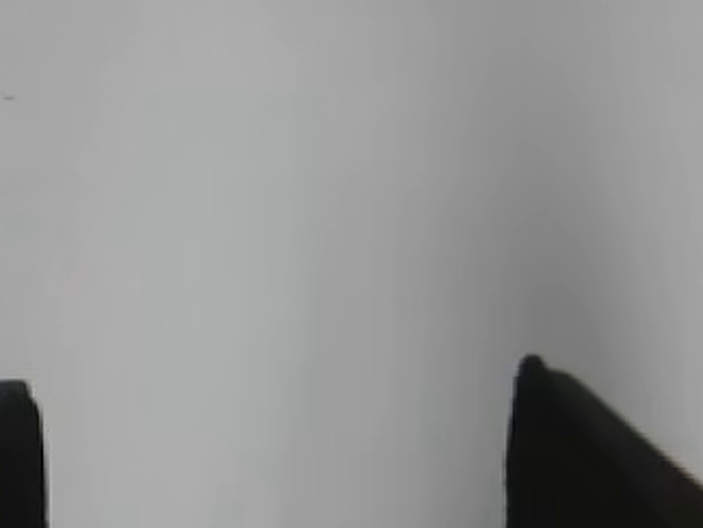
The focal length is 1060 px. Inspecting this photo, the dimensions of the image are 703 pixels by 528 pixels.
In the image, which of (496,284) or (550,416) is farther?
(496,284)

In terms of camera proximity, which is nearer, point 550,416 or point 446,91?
point 550,416

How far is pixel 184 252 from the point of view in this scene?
15.15 inches

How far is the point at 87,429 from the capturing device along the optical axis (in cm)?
37.0

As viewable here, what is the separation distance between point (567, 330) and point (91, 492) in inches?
6.85

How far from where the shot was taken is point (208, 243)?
38.5cm

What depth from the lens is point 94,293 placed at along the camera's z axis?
0.38m

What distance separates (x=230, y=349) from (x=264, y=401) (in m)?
0.02

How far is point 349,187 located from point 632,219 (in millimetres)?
102

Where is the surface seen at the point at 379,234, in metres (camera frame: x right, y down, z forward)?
(0.010, -0.011, 0.386)

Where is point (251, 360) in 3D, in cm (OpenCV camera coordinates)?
(-3.5, 3.4, 37.5)

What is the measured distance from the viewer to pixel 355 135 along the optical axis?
0.40m

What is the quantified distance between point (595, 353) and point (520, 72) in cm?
10.8

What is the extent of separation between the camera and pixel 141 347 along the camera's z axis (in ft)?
1.24

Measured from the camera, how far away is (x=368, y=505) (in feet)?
1.19

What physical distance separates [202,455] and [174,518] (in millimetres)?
23

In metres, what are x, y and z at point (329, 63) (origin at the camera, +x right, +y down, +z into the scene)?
(-0.008, -0.076, 0.402)

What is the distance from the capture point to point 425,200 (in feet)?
1.28

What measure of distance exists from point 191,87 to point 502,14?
12.2 cm

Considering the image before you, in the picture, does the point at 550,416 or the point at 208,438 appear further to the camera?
the point at 208,438

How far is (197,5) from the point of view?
40.8 centimetres
